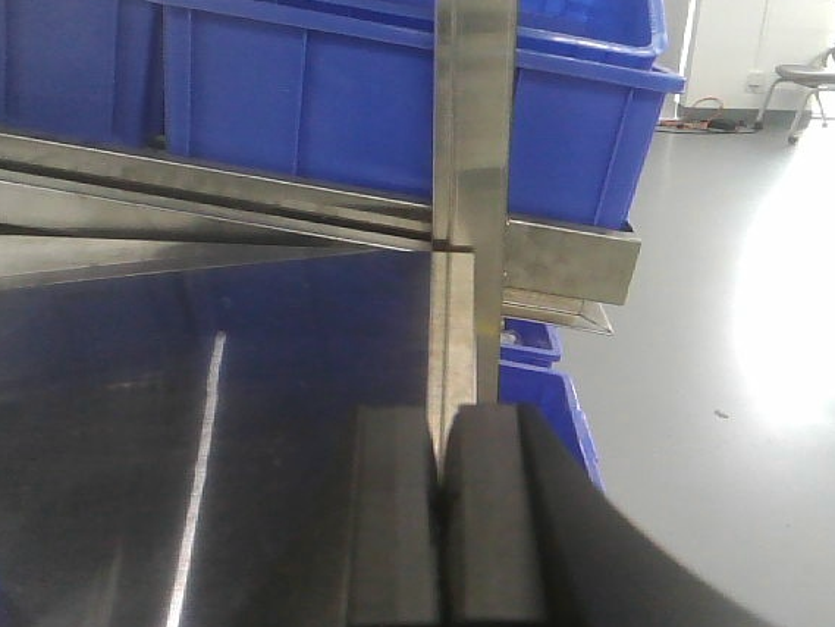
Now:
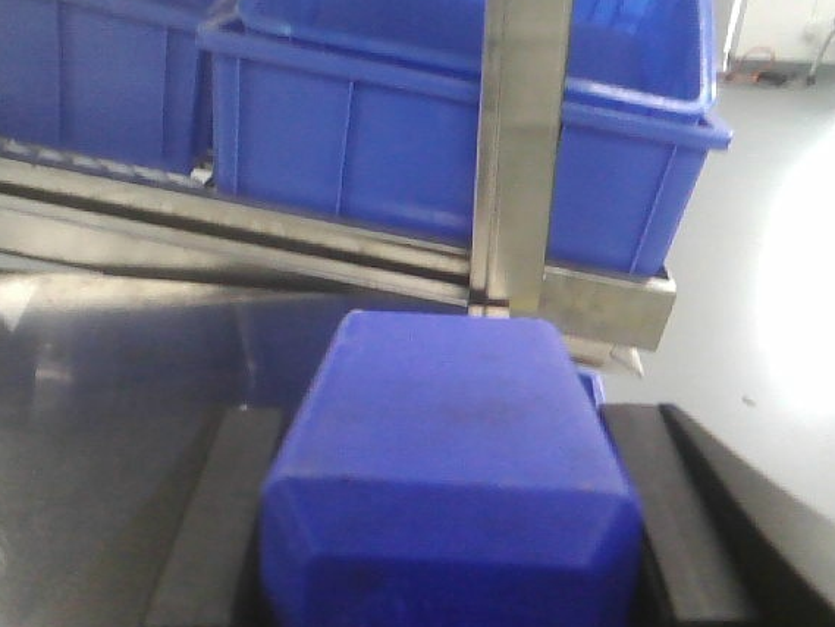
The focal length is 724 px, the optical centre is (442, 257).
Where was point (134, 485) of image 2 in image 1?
[70, 397]
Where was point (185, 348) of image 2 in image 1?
[132, 292]
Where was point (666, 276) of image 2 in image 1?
[631, 230]
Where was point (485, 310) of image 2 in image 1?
[448, 256]
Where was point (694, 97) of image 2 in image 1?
[647, 44]
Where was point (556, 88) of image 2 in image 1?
[510, 13]
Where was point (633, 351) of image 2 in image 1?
[600, 307]
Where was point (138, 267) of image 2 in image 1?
[85, 231]
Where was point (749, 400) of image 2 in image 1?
[721, 413]
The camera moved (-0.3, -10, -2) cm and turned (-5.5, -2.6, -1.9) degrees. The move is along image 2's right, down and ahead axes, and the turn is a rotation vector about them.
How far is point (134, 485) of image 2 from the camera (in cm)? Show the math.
Same point in image 1: (70, 397)
Lens distortion: small
Corrected for the turn = (70, 397) rotated by (5.5, 2.6, 1.9) degrees = (112, 312)
Disparity in y = 312 - 485 = -173 px
Pixels from centre = 312 - 257 = 55 px
Depth = (focal length · move down - pixels from centre · move ahead) / disparity = (724 · (-10) - 55 · (-2)) / (-173) = (-7240 - (-110)) / (-173) = -7130 / (-173) = 41.2 cm
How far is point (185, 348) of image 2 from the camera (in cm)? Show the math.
Same point in image 1: (132, 292)
Lens distortion: small
Corrected for the turn = (132, 292) rotated by (5.5, 2.6, 1.9) degrees = (170, 213)
Disparity in y = 213 - 348 = -135 px
Pixels from centre = 213 - 257 = -44 px
Depth = (focal length · move down - pixels from centre · move ahead) / disparity = (724 · (-10) - (-44) · (-2)) / (-135) = (-7240 - 88) / (-135) = -7328 / (-135) = 54.3 cm
